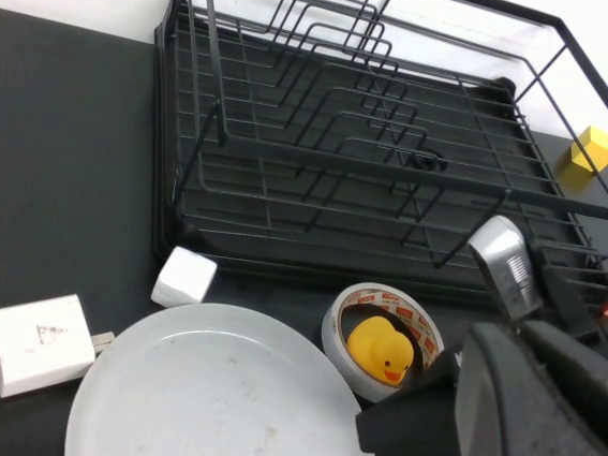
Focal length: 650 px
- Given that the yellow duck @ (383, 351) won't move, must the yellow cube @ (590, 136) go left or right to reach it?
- left
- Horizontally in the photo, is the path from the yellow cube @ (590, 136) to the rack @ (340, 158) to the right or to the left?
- left
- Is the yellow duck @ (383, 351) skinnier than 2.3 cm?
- nope
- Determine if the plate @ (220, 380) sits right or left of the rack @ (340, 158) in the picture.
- left
